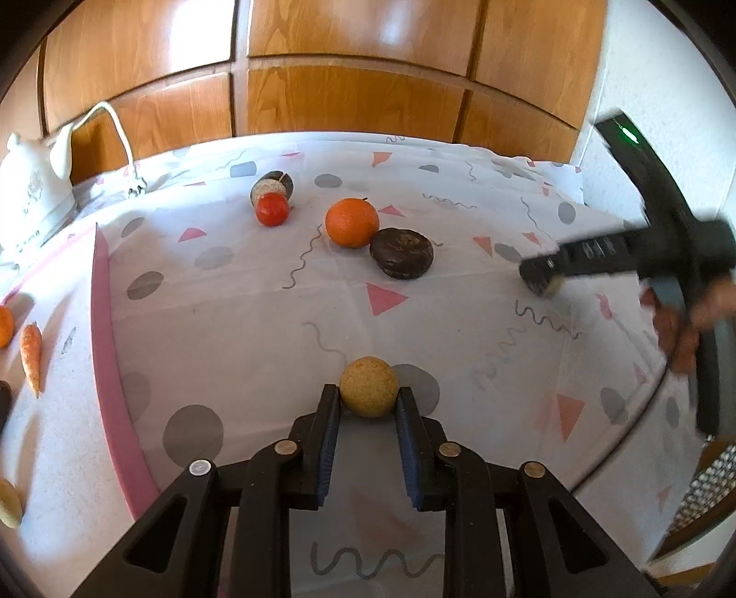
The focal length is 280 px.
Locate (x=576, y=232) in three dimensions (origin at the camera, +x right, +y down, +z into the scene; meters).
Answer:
(0.282, -0.118, 0.287)

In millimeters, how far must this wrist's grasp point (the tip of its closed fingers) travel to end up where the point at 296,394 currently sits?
32

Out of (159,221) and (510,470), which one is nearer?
(510,470)

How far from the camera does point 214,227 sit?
0.206 meters

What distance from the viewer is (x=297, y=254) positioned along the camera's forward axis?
0.629 feet

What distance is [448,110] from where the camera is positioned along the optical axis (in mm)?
383

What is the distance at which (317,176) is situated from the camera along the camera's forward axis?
0.928 feet

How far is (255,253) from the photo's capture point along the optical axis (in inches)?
7.38

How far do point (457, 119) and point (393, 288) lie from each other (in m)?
0.438

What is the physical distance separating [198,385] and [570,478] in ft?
0.620

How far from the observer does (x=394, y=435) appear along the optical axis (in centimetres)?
11.3

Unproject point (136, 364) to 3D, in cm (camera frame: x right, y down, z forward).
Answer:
(-12.3, 2.3, 11.4)

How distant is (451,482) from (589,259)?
5.97 inches

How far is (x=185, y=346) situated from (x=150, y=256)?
0.109m

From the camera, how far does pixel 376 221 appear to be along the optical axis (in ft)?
0.658

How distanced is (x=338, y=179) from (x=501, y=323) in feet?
0.756

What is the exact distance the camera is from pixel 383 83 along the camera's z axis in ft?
1.074

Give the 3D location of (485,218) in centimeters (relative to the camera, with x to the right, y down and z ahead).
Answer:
(13.3, -11.3, 27.9)

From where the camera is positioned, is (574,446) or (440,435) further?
(574,446)

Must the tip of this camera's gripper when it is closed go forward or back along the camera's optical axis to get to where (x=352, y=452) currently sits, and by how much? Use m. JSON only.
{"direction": "back", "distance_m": 0.024}

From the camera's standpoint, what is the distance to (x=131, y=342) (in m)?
0.121

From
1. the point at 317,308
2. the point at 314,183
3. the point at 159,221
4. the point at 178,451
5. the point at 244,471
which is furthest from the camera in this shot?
the point at 314,183

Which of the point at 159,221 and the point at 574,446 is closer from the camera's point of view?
the point at 574,446

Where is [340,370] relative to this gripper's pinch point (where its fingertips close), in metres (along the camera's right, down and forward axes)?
(-0.012, -0.011, 0.003)

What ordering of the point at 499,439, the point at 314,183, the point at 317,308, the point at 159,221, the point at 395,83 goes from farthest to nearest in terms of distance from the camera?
the point at 395,83 → the point at 314,183 → the point at 159,221 → the point at 317,308 → the point at 499,439

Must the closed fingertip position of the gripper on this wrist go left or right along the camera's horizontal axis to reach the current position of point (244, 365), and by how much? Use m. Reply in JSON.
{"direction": "left", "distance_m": 0.059}

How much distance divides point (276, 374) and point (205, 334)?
49mm
